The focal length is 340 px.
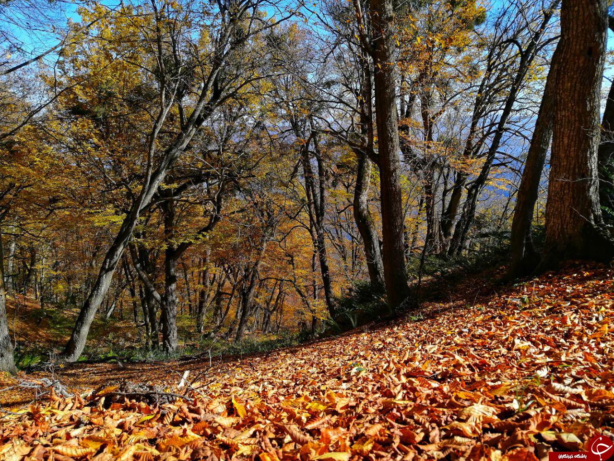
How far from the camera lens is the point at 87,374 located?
244 inches

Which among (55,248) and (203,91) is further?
(55,248)

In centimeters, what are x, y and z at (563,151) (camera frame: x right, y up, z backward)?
(378, 117, -496)

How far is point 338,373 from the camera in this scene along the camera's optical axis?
11.4ft

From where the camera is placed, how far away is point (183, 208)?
13047mm

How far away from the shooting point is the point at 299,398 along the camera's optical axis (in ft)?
8.43

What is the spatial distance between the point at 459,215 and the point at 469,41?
551 centimetres

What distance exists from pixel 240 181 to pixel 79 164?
15.0 ft

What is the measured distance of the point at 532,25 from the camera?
9078 millimetres

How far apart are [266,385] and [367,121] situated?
514 centimetres

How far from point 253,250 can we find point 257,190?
3.60m

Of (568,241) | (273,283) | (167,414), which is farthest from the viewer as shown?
(273,283)

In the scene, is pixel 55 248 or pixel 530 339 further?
pixel 55 248

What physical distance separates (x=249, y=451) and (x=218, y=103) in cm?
713

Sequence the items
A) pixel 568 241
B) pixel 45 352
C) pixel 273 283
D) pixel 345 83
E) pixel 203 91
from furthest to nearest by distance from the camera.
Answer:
pixel 273 283, pixel 45 352, pixel 345 83, pixel 203 91, pixel 568 241

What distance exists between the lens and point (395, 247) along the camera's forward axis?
6.32m

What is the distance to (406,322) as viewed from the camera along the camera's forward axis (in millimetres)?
5863

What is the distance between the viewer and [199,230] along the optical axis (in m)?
11.2

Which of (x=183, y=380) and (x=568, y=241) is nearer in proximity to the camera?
(x=183, y=380)

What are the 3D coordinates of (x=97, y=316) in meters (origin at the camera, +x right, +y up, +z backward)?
(-12.80, -5.22, -20.53)

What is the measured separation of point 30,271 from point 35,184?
11.8 metres

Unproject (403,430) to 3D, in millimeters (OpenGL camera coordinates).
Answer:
(467, -968, -1634)

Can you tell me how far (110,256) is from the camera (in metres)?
6.09
